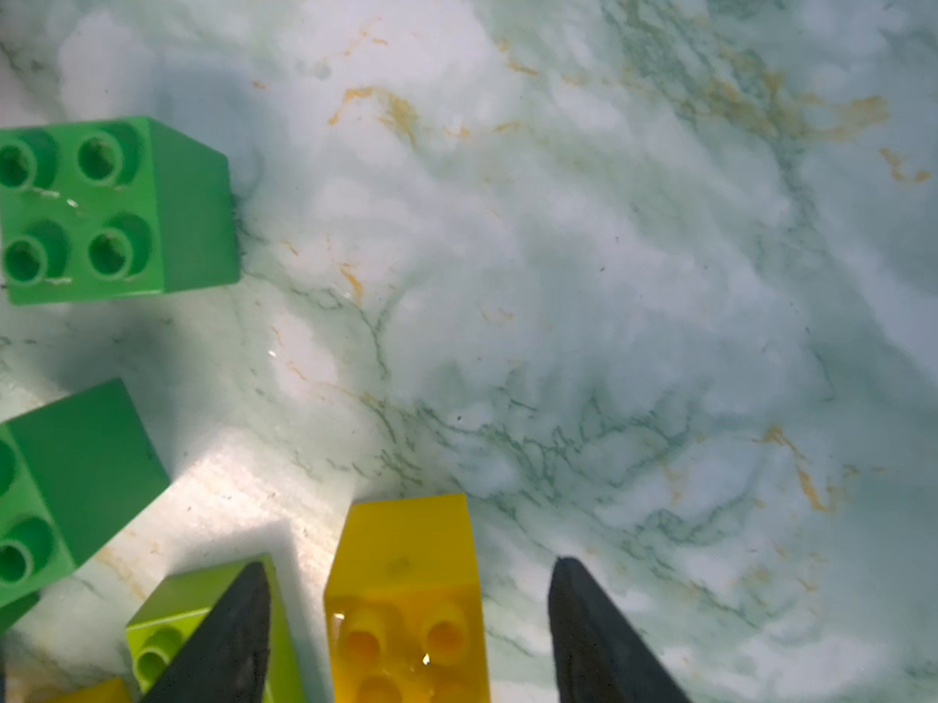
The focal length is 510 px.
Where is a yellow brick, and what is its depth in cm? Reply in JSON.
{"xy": [400, 596], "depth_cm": 10.0}
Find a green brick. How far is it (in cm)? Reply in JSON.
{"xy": [113, 196], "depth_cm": 9.5}
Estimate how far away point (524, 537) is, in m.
0.137
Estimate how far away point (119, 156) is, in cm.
9.0
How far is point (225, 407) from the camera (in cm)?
13.7
